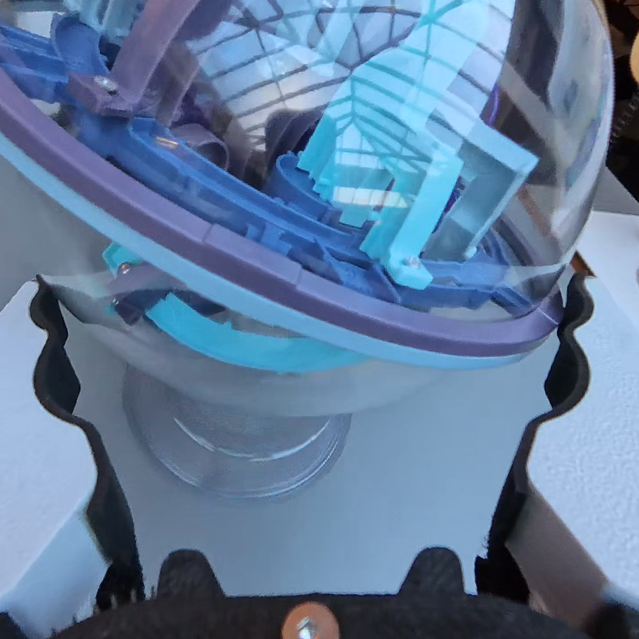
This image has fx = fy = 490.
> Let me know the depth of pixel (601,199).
about 51.2 cm
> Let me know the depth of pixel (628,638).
about 5.5 cm
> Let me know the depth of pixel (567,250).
about 11.1 cm
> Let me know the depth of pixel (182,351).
about 10.3 cm
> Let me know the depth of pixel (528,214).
about 9.8 cm
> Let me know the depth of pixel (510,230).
about 9.7 cm
